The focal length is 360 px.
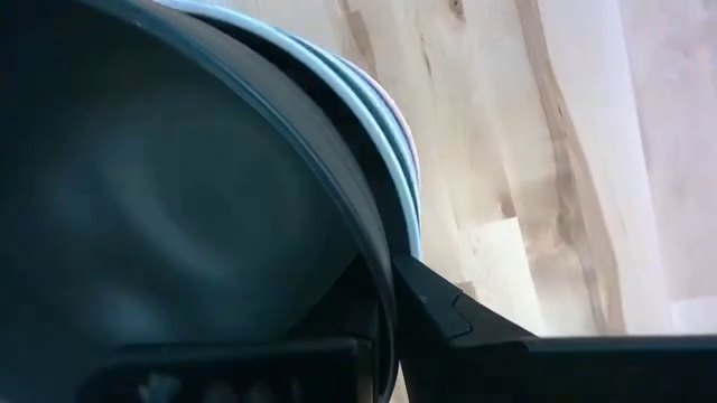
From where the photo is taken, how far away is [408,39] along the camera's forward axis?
0.251 m

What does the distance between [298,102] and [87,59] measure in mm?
65

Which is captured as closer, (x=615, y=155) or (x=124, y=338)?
(x=124, y=338)

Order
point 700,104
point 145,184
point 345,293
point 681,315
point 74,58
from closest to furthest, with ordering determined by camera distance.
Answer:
point 345,293
point 74,58
point 145,184
point 700,104
point 681,315

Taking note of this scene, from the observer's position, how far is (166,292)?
5.37 inches

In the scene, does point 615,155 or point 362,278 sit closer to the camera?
point 362,278

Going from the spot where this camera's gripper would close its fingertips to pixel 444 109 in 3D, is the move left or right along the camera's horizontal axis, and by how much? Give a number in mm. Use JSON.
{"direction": "right", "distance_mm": 51}

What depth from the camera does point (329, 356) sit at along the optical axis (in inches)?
1.34

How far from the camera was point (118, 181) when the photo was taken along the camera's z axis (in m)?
0.124

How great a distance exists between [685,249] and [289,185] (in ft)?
0.960

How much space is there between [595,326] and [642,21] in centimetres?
21.7

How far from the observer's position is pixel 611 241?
0.262 m

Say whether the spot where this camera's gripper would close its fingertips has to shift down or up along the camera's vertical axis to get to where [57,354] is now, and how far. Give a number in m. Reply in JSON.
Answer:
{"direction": "down", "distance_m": 0.037}

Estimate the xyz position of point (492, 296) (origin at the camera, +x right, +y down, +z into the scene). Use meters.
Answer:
(0.108, 0.077, 0.290)

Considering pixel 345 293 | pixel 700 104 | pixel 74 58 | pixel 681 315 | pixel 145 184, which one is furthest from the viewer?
pixel 681 315

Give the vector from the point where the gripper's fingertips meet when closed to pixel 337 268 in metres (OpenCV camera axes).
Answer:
(-0.017, 0.003, 0.008)

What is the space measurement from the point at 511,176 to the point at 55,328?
26.5cm

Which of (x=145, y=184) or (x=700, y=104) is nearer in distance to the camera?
(x=145, y=184)

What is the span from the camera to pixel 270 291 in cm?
13.1

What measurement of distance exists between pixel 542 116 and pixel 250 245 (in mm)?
218

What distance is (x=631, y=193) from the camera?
252 mm

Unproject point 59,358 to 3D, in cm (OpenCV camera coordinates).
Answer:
(-10.6, 5.7, 12.9)

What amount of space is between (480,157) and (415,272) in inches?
7.81

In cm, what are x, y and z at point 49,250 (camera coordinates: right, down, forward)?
(-10.9, 1.8, 12.8)

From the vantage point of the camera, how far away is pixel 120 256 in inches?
5.24

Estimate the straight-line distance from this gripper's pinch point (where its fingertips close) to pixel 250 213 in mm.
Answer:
50

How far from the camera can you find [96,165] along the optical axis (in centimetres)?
12.1
